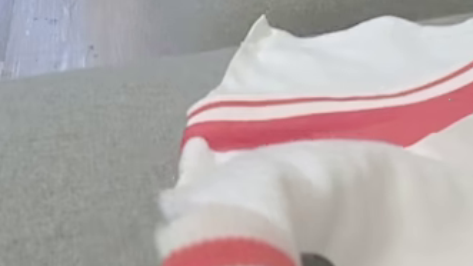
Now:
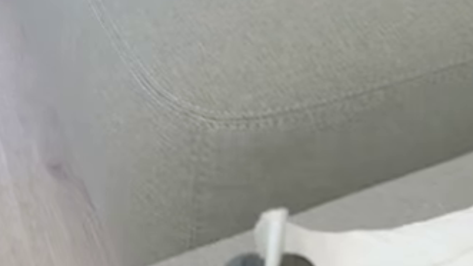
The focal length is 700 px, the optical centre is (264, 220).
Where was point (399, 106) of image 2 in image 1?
out of view
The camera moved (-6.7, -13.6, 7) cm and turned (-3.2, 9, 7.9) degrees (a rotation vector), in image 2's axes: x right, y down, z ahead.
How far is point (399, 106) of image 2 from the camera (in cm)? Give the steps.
Same point in image 1: out of view, so can't triangulate
Estimated depth ≈ 45.9 cm
